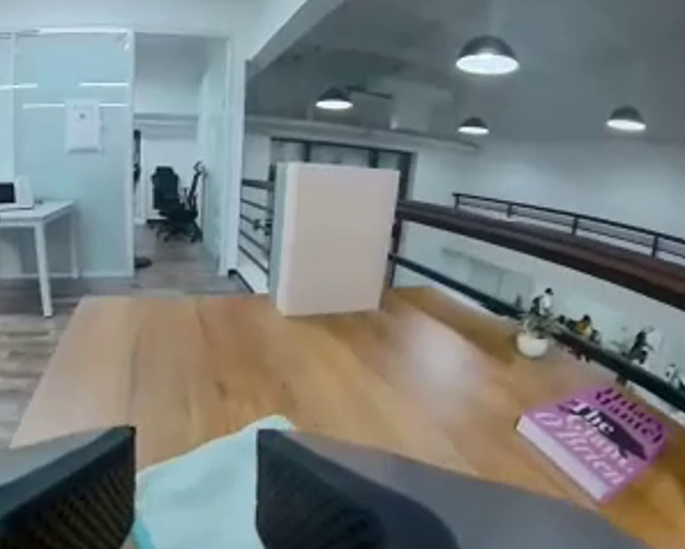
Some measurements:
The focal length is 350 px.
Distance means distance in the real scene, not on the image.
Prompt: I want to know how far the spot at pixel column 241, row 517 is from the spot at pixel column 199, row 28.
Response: 3.43 meters.

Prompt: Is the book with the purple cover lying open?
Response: No, the purple book is closed.

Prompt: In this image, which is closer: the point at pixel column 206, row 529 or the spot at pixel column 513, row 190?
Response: The point at pixel column 206, row 529.

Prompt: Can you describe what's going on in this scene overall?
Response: A wooden table stands in an office-like space beside a dark railing, with a tall pale box-like object, a purple book and a light teal cloth on it. Two dark gripper fingers reach in from the bottom of the view. Behind the table are a glass partition, an open doorway with a dark office chair beyond it, and hanging lamps.

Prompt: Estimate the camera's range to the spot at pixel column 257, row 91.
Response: 4.87 meters.

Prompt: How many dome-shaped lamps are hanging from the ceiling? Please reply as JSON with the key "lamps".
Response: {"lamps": 4}

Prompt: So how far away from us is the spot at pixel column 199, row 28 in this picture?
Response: 2.48 meters.

